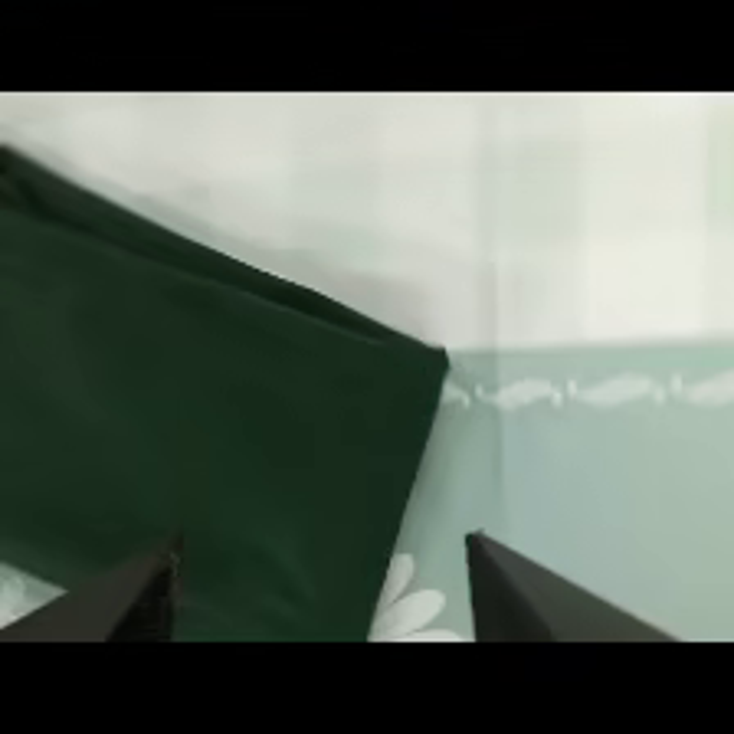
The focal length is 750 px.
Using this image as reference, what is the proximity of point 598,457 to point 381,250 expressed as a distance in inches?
4.88

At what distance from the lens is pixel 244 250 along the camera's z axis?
35.1 cm

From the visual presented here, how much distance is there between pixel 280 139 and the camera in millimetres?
336

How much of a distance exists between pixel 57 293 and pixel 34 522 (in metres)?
0.105

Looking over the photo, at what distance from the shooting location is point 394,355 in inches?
12.26

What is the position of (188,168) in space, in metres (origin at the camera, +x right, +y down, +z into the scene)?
(-0.062, -0.113, 0.356)

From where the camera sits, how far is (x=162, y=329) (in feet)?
1.066

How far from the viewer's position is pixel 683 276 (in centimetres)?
27.8

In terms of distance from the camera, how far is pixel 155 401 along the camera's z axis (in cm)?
32.7

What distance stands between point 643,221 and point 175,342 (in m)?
0.193

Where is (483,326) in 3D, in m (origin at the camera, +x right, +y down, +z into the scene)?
(0.068, -0.034, 0.309)

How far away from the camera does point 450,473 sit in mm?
318

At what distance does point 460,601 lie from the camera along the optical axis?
32.5cm

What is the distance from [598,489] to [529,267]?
9.2cm

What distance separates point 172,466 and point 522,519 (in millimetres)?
150

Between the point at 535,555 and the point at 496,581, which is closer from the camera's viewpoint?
the point at 496,581

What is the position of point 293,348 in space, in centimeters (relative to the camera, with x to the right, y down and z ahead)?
(-1.1, -2.5, 31.5)

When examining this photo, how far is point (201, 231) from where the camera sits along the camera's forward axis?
358 millimetres

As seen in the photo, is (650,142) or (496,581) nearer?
(496,581)

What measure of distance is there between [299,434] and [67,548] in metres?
0.121

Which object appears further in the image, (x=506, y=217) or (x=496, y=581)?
(x=506, y=217)
